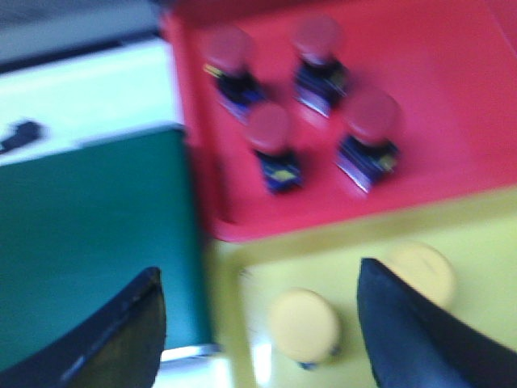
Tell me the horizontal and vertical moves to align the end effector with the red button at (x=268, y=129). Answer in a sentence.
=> The offset is 0.4 cm to the right and 1.1 cm up.
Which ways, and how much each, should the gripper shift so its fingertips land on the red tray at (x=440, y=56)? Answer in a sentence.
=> That's 16.7 cm to the right, 5.2 cm up and 29.5 cm forward.
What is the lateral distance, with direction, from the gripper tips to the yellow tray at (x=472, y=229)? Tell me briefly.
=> 16.3 cm to the right or so.
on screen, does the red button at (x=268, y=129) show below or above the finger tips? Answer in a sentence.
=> In the image, the red button at (x=268, y=129) is above the finger tips.
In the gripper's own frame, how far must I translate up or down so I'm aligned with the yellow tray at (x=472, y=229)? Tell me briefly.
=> It's 7.0 cm down in the gripper's frame.
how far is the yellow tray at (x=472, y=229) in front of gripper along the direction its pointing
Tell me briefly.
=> 18.1 cm or so.
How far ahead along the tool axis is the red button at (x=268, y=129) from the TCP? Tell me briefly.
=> 16.9 cm forward.
